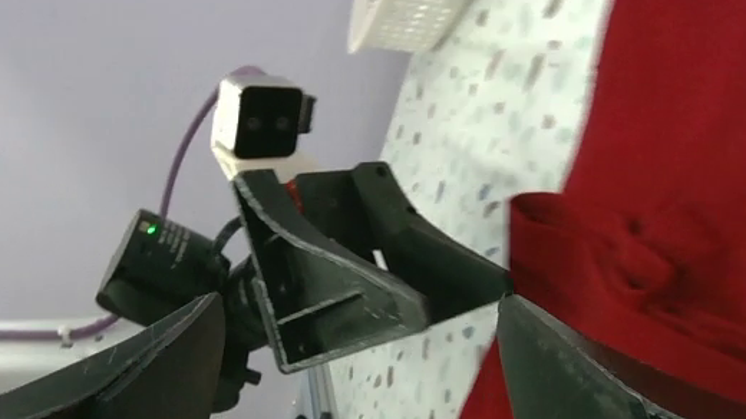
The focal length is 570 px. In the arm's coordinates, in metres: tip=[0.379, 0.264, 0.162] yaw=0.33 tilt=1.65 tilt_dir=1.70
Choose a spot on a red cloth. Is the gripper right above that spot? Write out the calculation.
Red cloth: pixel (670, 253)
Spot straight below the gripper: (739, 410)
Offset right in the picture ≈ 0.015 m, after correcting for the viewing angle (in raw pixels, the point is left of the landing spot)
Offset up in the picture ≈ 0.057 m
Picture right, in the arm's axes = (cos(yaw), sin(yaw)) = (cos(0.33), sin(0.33)) = (0.946, 0.324)
Picture up, in the arm's axes = (-sin(yaw), cos(yaw)) = (-0.324, 0.946)
Move = offset right · picture right + offset up · picture up = 0.015 · (0.946, 0.324) + 0.057 · (-0.324, 0.946) = (-0.004, 0.059) m
Goal = tip + move = (0.379, 0.264) + (-0.004, 0.059) = (0.375, 0.323) m
Length of the move = √((-0.004)² + 0.059²) = 0.059 m
Lined up (within 0.02 m)? 0.059 ≥ 0.02, so no
